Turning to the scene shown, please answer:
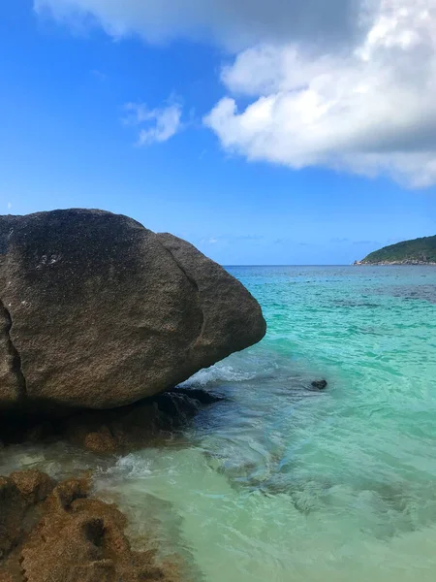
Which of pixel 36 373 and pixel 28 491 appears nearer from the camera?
pixel 28 491

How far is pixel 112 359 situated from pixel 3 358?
137cm

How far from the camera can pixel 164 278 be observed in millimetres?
6805

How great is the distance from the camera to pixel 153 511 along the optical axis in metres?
4.87

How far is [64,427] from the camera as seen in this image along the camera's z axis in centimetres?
684

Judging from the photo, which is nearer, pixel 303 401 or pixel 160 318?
pixel 160 318

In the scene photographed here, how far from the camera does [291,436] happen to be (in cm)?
728

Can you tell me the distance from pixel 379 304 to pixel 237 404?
23675 mm

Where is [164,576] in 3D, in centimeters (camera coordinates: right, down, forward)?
(-44, 232, 385)

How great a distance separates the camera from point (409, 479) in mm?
5852

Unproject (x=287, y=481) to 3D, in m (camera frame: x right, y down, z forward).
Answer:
(0.84, 2.30, 5.73)

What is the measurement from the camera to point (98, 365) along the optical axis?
20.6ft

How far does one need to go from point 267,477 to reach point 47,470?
2.64 meters

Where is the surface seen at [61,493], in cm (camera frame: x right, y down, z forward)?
(-161, 208, 488)

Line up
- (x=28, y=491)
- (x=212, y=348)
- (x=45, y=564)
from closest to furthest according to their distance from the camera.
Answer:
(x=45, y=564) → (x=28, y=491) → (x=212, y=348)

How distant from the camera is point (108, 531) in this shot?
4.34m

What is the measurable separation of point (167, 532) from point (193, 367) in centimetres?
274

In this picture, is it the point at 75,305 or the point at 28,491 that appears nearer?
the point at 28,491

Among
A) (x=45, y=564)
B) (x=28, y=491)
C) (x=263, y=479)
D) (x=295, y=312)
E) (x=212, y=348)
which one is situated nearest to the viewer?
(x=45, y=564)

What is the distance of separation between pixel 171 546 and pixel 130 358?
8.61 feet

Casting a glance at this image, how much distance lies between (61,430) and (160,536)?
2.97m

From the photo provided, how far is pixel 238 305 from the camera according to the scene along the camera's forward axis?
7.34 metres

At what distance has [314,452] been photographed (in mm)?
6648
